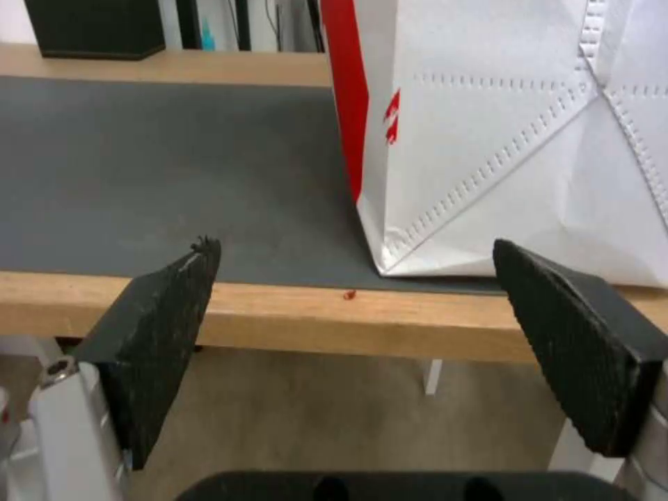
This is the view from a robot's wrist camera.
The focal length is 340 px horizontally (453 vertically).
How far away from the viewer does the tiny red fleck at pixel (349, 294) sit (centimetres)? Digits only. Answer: 21.9
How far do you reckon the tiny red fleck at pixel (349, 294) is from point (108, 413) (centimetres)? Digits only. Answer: 15.4
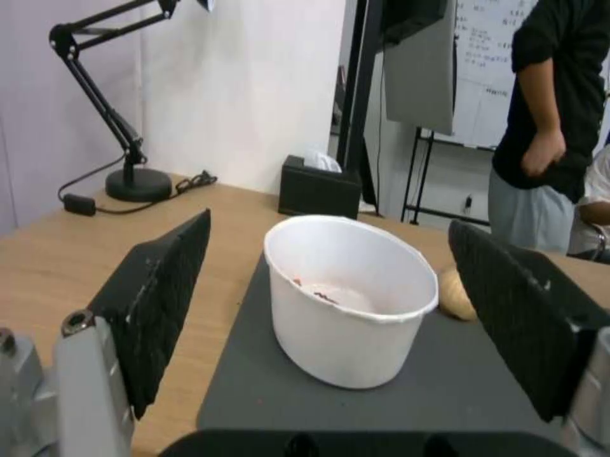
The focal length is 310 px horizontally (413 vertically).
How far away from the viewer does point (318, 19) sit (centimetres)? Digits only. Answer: 75.9
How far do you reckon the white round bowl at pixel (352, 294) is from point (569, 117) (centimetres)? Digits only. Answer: 110.3
